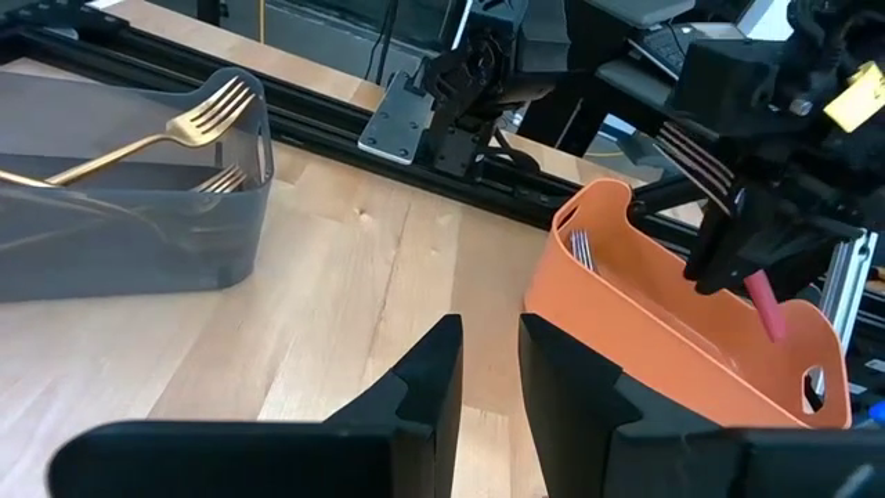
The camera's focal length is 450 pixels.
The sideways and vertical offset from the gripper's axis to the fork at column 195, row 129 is 177 millimeters left and 32 millimeters up.
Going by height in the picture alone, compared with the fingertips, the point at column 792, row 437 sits lower.
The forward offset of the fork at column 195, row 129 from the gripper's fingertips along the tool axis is 207 millimeters.
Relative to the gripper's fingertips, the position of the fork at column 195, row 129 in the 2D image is higher.
